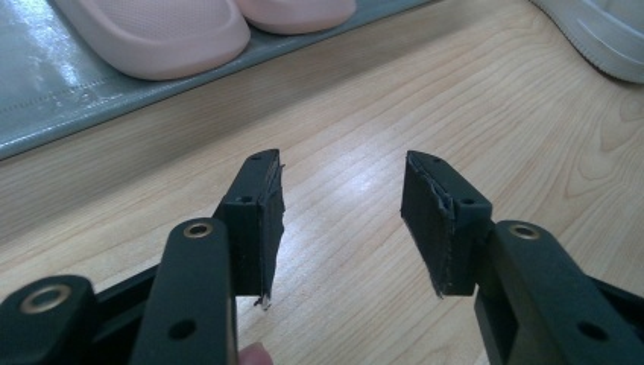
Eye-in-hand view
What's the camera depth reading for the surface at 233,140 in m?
Estimated at 0.191 m.
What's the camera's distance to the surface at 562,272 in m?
The camera is 0.061 m from the surface at 562,272.
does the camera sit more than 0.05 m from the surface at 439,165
Yep.
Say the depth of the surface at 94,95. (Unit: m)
Depth: 0.184 m.
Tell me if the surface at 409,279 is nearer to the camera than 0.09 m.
Nope.
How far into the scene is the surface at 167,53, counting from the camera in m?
0.175 m, roughly.
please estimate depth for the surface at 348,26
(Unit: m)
It's 0.268 m away.
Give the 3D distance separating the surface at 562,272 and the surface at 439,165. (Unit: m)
0.045 m or so.
